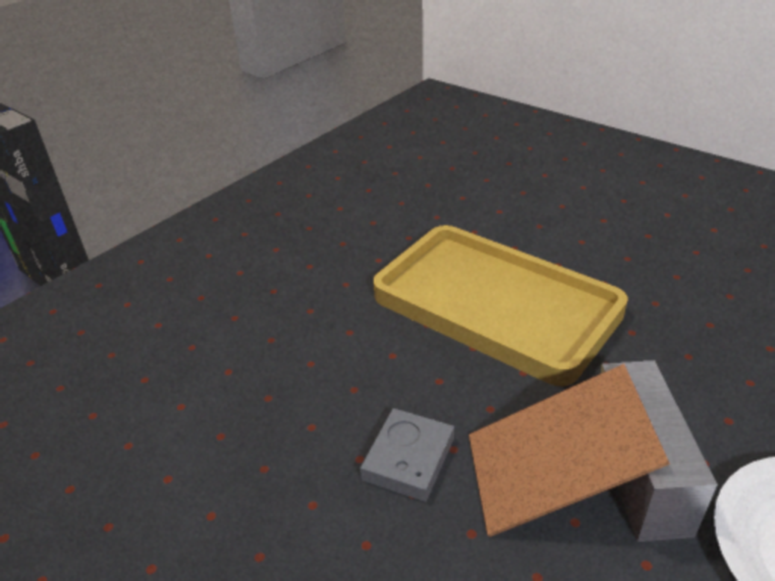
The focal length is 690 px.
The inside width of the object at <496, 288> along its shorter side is 12.9 cm.
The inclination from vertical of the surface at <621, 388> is 59 deg.
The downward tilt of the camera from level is 39 deg.
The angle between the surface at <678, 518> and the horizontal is 90 deg.
